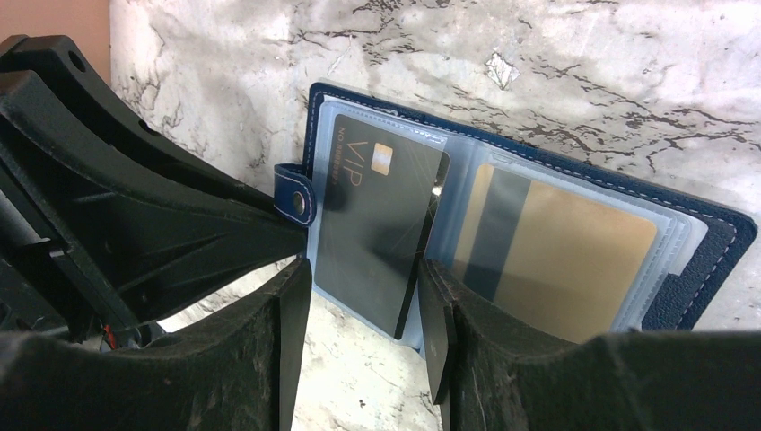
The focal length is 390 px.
Looking at this image, is the yellow-gold credit card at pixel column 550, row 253 to the left of the gripper? Yes or no?

No

In the photo, does the card holder at pixel column 598, row 251 sit to the right or to the left of the fingertips?

Right

